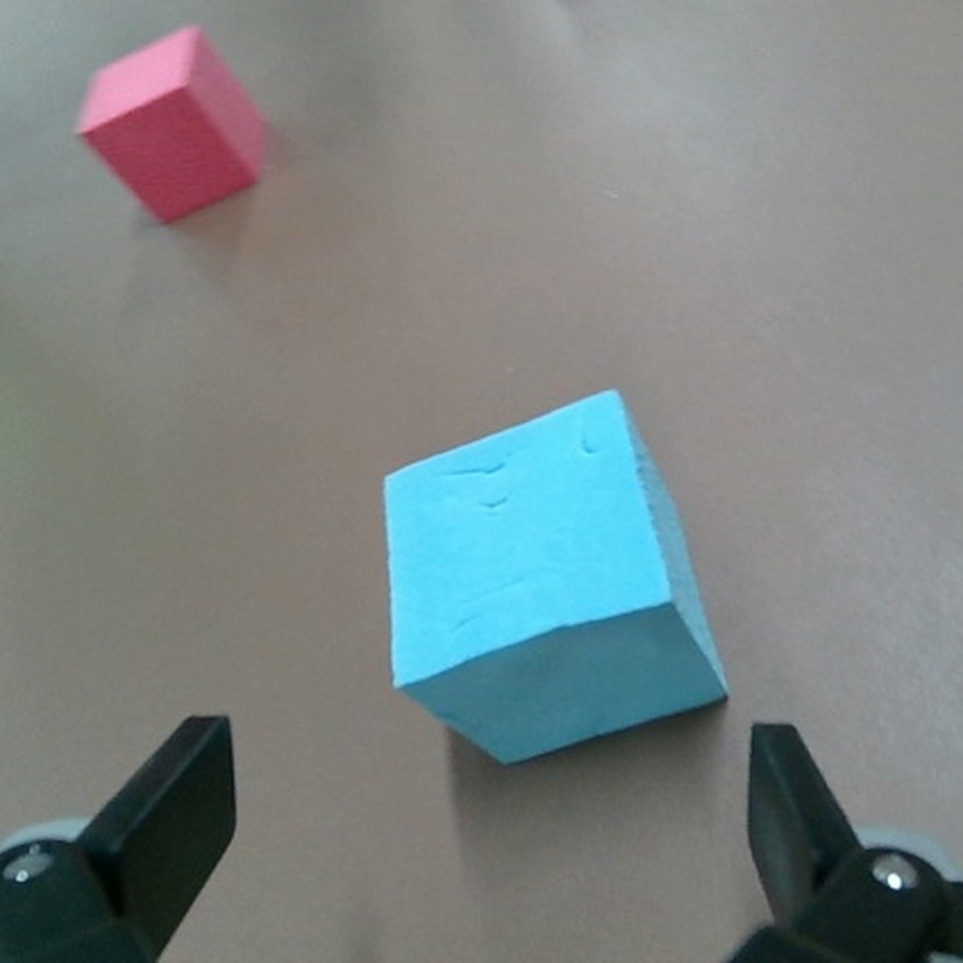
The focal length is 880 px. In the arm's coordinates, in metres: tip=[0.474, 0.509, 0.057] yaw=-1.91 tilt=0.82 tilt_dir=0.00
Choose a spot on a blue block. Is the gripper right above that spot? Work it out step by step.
Blue block: at (548, 627)
Spot straight below the gripper: (609, 821)
Gap right in the image ≈ 0.006 m, after correcting for the viewing angle (in raw pixels, the point is left of the landing spot)
Gap up in the image ≈ 0.026 m
Image right, in the arm's axes = (cos(yaw), sin(yaw)) = (cos(-1.91), sin(-1.91)) = (-0.333, -0.943)
Image up, in the arm's axes = (-sin(yaw), cos(yaw)) = (0.943, -0.333)
Move = gap right × image right + gap up × image up = 0.006 × (-0.333, -0.943) + 0.026 × (0.943, -0.333) = (0.023, -0.014) m
Goal = tip + move = (0.474, 0.509) + (0.023, -0.014) = (0.497, 0.495) m
Length of the move = √(0.023² + (-0.014)²) = 0.027 m
Lined up (within 0.02 m)? 0.027 ≥ 0.02, so no
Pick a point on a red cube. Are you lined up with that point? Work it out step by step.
Red cube: at (171, 116)
Spot straight below the gripper: (609, 821)
Gap right in the image ≈ -0.186 m
Gap up in the image ≈ 0.323 m
Image right, in the arm's axes = (cos(yaw), sin(yaw)) = (cos(-1.91), sin(-1.91)) = (-0.333, -0.943)
Image up, in the arm's axes = (-sin(yaw), cos(yaw)) = (0.943, -0.333)
Move = gap right × image right + gap up × image up = -0.186 × (-0.333, -0.943) + 0.323 × (0.943, -0.333) = (0.367, 0.068) m
Goal = tip + move = (0.474, 0.509) + (0.367, 0.068) = (0.841, 0.577) m
Length of the move = √(0.367² + 0.068²) = 0.373 m
Lined up (within 0.02 m)? 0.373 ≥ 0.02, so no
